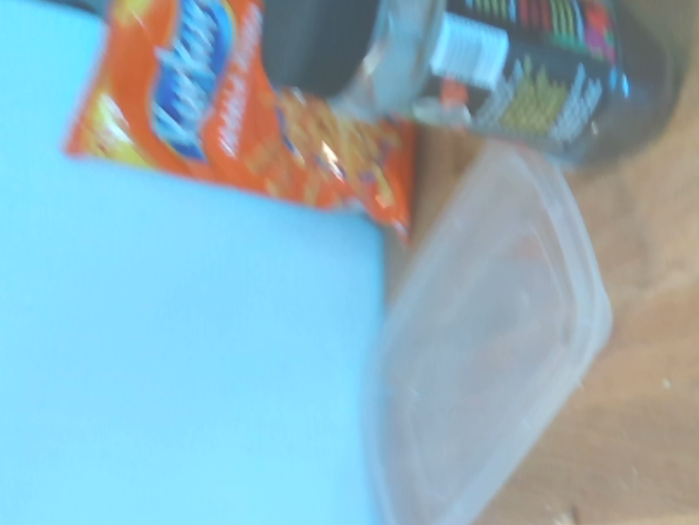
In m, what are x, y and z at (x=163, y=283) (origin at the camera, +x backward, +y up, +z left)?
(-0.632, -0.013, 0.111)

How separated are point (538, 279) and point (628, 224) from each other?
60 millimetres

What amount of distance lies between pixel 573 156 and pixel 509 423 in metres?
0.123

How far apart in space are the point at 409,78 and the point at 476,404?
0.183 metres

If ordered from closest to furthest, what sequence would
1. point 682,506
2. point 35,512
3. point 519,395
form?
point 682,506 < point 519,395 < point 35,512

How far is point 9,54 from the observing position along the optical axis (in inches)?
25.23

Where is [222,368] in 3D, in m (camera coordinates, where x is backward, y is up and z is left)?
(-0.629, -0.064, 0.076)

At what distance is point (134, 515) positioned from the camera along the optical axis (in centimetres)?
57.9

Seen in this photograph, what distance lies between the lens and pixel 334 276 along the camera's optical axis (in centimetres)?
67.9

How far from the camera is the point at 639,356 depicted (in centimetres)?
39.1

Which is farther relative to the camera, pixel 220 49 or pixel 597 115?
pixel 220 49

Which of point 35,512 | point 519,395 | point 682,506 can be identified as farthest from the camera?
point 35,512

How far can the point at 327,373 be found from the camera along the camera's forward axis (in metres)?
0.653

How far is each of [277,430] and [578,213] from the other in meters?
0.268

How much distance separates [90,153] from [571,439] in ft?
1.128

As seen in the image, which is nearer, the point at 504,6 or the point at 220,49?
the point at 504,6

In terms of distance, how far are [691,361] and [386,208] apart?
0.287 meters

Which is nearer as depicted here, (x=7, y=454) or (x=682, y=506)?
(x=682, y=506)

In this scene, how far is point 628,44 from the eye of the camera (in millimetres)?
396

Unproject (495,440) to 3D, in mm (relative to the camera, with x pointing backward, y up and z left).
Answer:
(-473, -81, -67)

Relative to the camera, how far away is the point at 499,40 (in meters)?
0.371

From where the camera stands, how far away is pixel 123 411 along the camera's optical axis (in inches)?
23.47

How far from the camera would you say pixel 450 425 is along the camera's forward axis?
1.677ft
